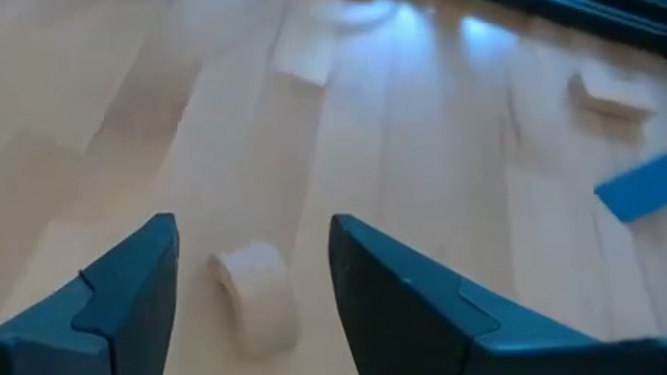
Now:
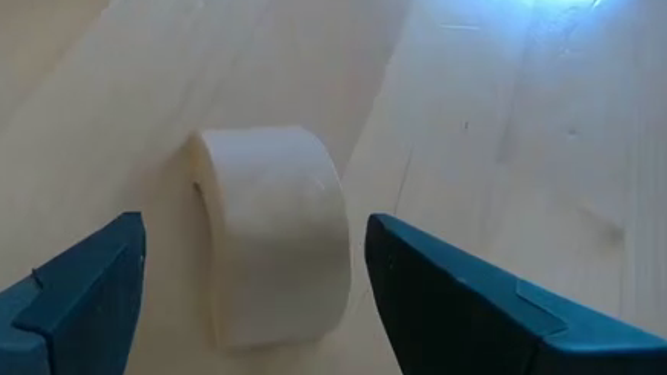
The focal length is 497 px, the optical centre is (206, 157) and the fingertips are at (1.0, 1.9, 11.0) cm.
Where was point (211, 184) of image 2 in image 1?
[229, 281]
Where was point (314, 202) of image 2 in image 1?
[277, 280]
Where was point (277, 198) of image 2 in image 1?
[260, 284]
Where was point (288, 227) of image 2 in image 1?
[267, 297]
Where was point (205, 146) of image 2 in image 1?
[221, 261]
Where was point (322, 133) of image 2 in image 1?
[275, 244]
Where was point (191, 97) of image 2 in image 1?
[204, 235]
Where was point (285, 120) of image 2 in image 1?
[255, 240]
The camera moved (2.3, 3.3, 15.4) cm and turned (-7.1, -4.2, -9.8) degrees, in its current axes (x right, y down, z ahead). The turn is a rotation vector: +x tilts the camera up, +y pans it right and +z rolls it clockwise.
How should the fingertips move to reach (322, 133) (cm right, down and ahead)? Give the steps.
In image 1: (275, 244)
Lens distortion: small
Corrected for the turn = (275, 244) rotated by (7.1, 4.2, 9.8) degrees = (300, 196)
Shift in y = 196 - 133 = 63 px
Pixels from centre = 196 - 157 = 39 px
Depth = (focal length * move down - pixels from centre * move ahead) / shift = (497 * 3.3 - 39 * 15.4) / 63 = (1640.1 - 600.6) / 63 = 1039.5 / 63 = 16.5 cm
Right of the camera = (x - centre x) * depth / focal length = (322 - 206) * 16.5 / 497 = 3.9 cm
Down from the camera = (y - centre y) * depth / focal length = (133 - 157) * 16.5 / 497 = -0.8 cm
Offset = (right, down, depth) - fingertips = (3.9, -0.8, 16.5) - (1.0, 1.9, 11.0) = (2.9, -2.7, 5.5) cm
Between the fingers? no
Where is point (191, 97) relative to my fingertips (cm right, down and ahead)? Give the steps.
In image 1: (204, 235)
Lens distortion: small
Corrected for the turn = (204, 235) rotated by (7.1, 4.2, 9.8) degrees = (232, 175)
Shift in y = 175 - 97 = 78 px
Pixels from centre = 175 - 157 = 18 px
Depth = (focal length * move down - pixels from centre * move ahead) / shift = (497 * 3.3 - 18 * 15.4) / 78 = (1640.1 - 277.2) / 78 = 1362.9 / 78 = 17.5 cm
Right of the camera = (x - centre x) * depth / focal length = (191 - 206) * 17.5 / 497 = -0.5 cm
Down from the camera = (y - centre y) * depth / focal length = (97 - 157) * 17.5 / 497 = -2.1 cm
Offset = (right, down, depth) - fingertips = (-0.5, -2.1, 17.5) - (1.0, 1.9, 11.0) = (-1.5, -4.0, 6.5) cm
Between the fingers? no
